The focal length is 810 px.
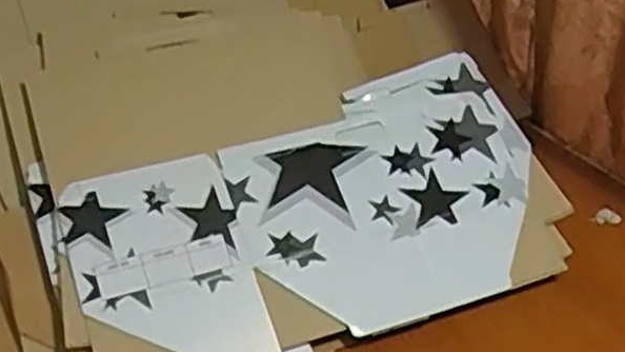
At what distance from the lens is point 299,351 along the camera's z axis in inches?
26.51

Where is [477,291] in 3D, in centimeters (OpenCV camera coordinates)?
(14.5, 10.1, 70.8)

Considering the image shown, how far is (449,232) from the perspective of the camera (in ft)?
2.416

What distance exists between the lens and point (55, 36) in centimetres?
79.4

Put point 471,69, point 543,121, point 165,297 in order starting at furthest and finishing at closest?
point 543,121
point 471,69
point 165,297

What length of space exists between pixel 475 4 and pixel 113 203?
0.555 metres

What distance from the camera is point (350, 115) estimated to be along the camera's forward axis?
2.559 ft

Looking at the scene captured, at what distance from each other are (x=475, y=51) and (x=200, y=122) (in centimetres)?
36.6

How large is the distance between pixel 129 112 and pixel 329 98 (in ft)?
0.725

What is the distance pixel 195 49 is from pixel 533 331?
42.1 cm

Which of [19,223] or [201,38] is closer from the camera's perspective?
[19,223]

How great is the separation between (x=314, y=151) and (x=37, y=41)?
29.0cm

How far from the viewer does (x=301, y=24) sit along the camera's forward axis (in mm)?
860

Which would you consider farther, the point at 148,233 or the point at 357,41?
the point at 357,41

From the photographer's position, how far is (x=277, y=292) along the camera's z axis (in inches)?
27.11

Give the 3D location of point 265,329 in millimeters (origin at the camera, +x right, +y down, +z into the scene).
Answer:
(-39, 127, 669)

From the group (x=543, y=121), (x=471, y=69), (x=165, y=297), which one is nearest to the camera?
(x=165, y=297)

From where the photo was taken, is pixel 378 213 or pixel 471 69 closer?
pixel 378 213

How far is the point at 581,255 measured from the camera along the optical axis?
763 millimetres

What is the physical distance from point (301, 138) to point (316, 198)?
6.1cm

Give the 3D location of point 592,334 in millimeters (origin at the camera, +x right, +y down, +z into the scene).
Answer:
(235, 133, 673)

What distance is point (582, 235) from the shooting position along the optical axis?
0.791 metres

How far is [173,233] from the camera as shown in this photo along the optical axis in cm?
69.5
